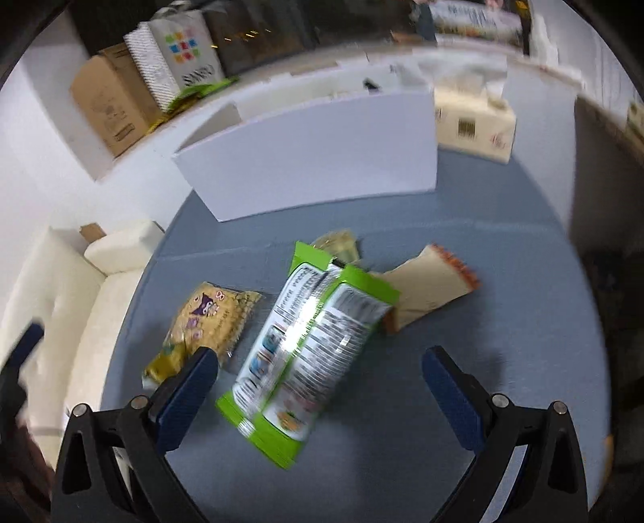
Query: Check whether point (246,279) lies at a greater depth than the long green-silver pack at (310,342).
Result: yes
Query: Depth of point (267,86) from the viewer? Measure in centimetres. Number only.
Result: 34.5
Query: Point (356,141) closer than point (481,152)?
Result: yes
